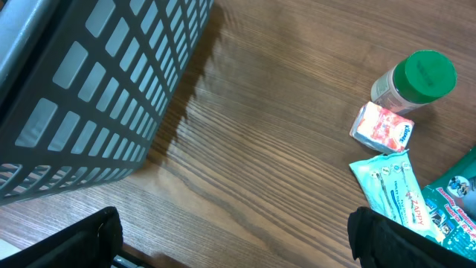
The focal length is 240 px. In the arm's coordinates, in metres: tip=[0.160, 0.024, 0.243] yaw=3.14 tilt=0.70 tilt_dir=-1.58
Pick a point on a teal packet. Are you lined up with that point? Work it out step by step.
Teal packet: at (450, 193)
Where the gripper would land if lowered straight down: (235, 201)
Gap right in the image ≈ 0.300 m
Gap up in the image ≈ 0.012 m
Image right, in the arm's axes = (cos(yaw), sin(yaw)) = (cos(3.14), sin(3.14)) = (-1.000, 0.002)
Image up, in the arm's axes = (-sin(yaw), cos(yaw)) = (-0.002, -1.000)
Move = gap right · image right + gap up · image up = 0.300 · (-1.000, 0.002) + 0.012 · (-0.002, -1.000) = (-0.300, -0.011) m
Goal = tip + move = (0.160, 0.024) + (-0.300, -0.011) = (-0.140, 0.013) m
Distance to move = √((-0.300)² + (-0.011)²) = 0.300 m
Lined up (within 0.02 m)? 0.300 ≥ 0.02, so no
